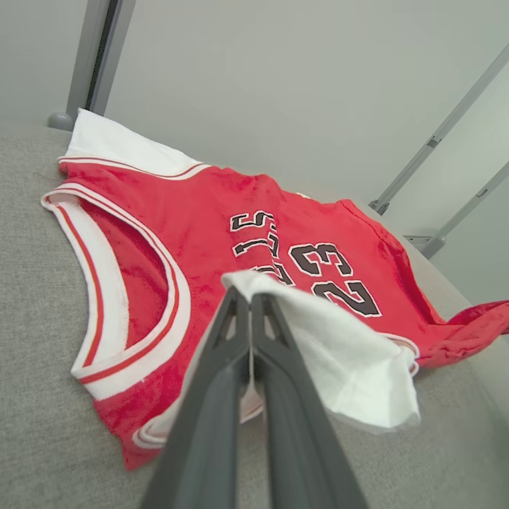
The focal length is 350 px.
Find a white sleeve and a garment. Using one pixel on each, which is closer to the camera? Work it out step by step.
White sleeve: pixel (104, 140), depth ~ 32.6 cm
Garment: pixel (173, 221), depth ~ 28.4 cm
Compare the depths: 28.4 < 32.6
Closer to the camera: garment
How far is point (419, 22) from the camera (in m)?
0.779
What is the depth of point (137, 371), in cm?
17.6
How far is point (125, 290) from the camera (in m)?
0.215
